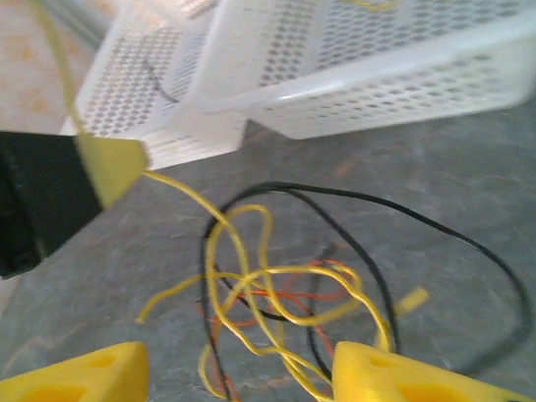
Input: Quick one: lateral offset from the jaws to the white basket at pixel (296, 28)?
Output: Just about 5.9 centimeters right.
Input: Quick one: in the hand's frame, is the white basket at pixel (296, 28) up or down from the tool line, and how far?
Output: Roughly 7.3 centimeters up.
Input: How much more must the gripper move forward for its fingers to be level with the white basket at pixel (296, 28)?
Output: 38.2 centimeters in the pointing direction.
